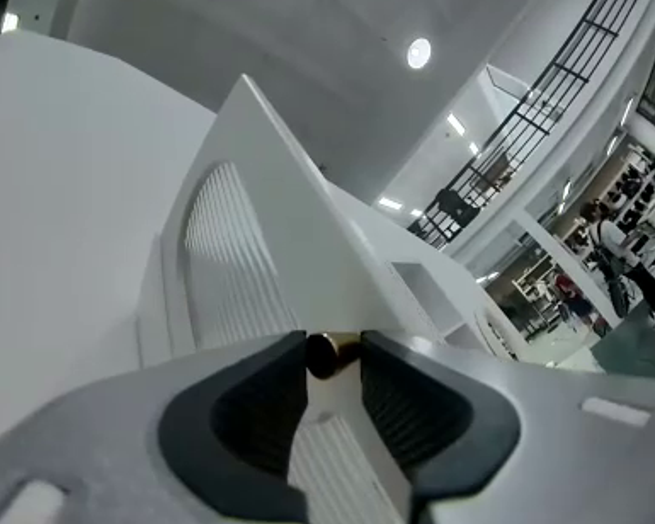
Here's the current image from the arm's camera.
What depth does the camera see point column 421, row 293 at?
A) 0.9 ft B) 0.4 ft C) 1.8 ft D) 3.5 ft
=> D) 3.5 ft
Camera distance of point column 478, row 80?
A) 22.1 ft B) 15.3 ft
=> B) 15.3 ft
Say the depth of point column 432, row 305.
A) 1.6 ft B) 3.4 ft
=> B) 3.4 ft
